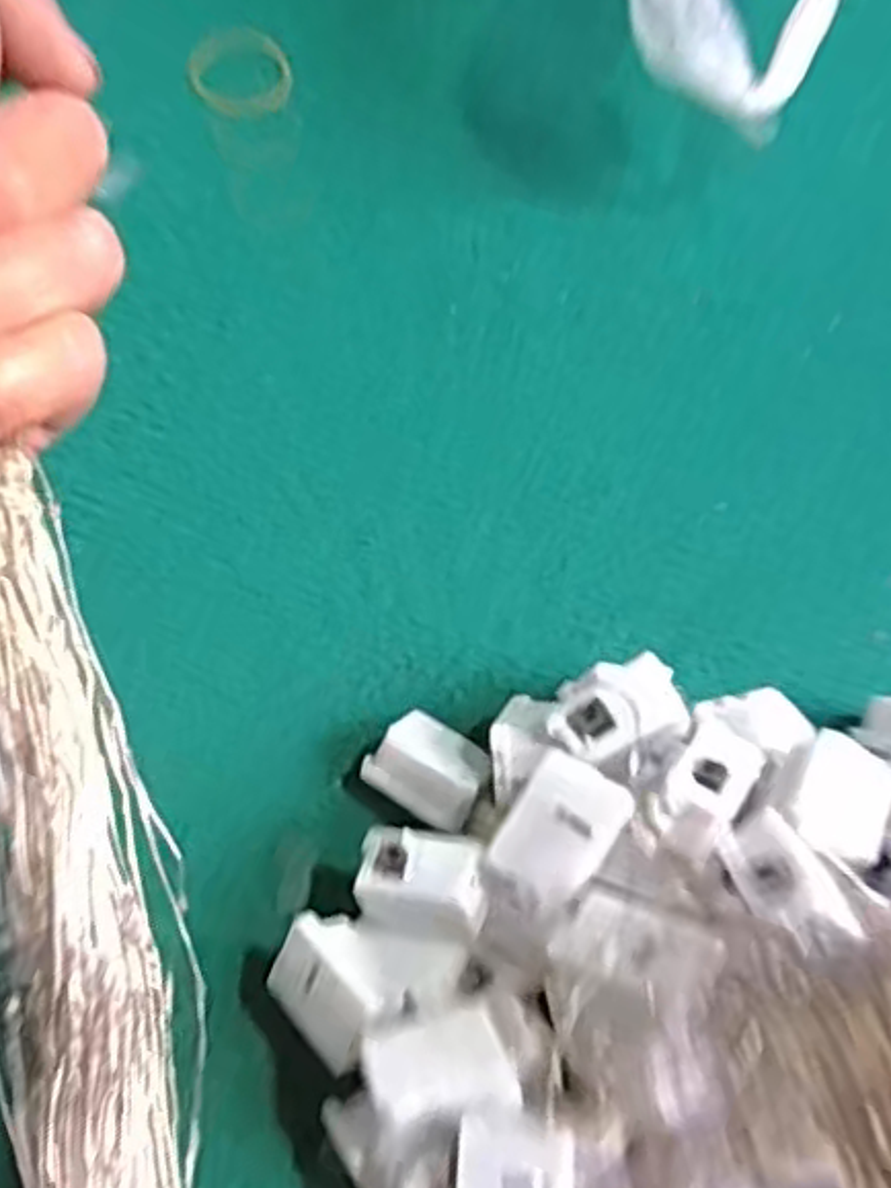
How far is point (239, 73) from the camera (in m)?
0.362
